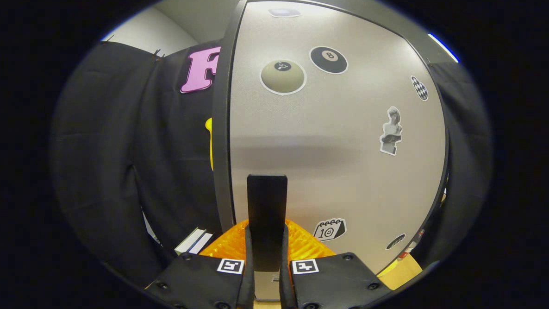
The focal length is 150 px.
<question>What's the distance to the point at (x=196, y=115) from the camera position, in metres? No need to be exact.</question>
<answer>0.60</answer>
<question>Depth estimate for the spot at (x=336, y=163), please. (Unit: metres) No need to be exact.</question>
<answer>0.14</answer>
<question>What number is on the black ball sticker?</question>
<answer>An 8</answer>
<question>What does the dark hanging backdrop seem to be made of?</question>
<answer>Black fabric</answer>
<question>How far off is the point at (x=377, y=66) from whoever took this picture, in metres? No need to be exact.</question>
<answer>0.13</answer>
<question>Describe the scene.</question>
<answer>A wide fisheye view shows a large silvery panel with several stickers on it, surrounded by dark drapes. A black gripper with orange parts and small square markers reaches in from the bottom. A pink letter is visible on the dark backdrop to the left.</answer>
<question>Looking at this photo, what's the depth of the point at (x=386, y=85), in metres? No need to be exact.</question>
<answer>0.13</answer>
